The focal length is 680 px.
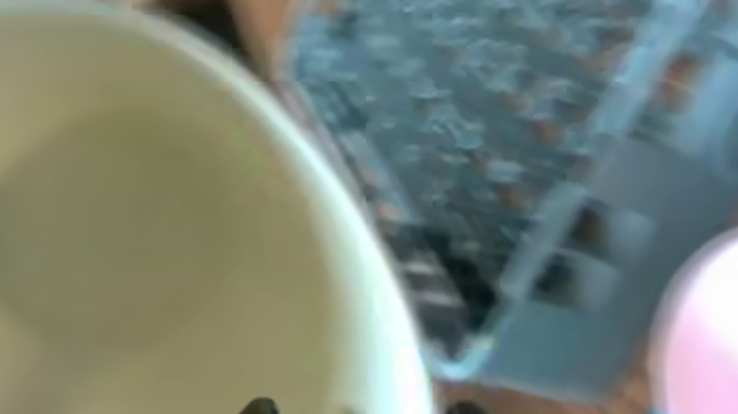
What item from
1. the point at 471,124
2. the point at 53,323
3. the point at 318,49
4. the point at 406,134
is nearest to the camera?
the point at 53,323

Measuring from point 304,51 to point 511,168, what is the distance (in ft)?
1.281

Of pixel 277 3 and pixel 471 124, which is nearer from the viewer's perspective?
pixel 471 124

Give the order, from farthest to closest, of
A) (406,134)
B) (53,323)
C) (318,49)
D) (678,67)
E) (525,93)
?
(318,49) > (406,134) > (525,93) > (678,67) > (53,323)

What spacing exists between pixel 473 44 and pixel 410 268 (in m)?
0.213

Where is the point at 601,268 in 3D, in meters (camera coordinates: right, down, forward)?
(0.118, 0.031, 0.348)

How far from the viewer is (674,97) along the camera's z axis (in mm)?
311

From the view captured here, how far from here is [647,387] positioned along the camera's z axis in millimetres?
382

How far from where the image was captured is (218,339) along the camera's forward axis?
0.134m

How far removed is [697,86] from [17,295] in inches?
11.66

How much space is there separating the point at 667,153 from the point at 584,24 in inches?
7.05

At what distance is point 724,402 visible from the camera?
0.311 meters

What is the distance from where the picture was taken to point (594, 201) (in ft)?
1.054

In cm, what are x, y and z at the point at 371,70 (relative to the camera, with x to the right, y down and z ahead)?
(0.2, -14.4, 70.8)

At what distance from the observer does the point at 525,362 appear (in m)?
0.366

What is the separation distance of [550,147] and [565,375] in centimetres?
15.9

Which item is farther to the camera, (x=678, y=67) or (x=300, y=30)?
(x=300, y=30)

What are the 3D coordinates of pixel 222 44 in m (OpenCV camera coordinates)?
(-0.030, -0.033, 0.137)

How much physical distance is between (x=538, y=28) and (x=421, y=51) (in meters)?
0.155

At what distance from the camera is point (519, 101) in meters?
0.504

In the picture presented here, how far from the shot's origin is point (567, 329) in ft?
1.178

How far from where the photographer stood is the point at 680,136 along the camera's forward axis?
1.046 ft
